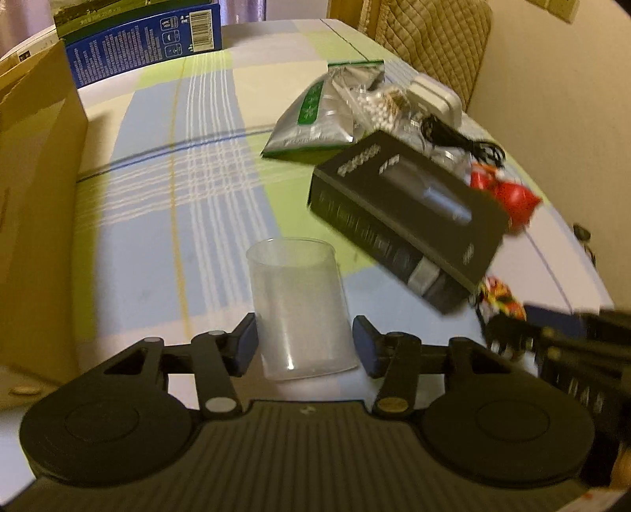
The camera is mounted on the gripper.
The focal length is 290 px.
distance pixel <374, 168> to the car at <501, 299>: 124 millimetres.
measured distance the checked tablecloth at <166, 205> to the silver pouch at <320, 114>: 154 millimetres.
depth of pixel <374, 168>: 187 millimetres.
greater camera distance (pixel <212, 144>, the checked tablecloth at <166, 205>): Pixel <212, 144>.
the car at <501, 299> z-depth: 162 millimetres.
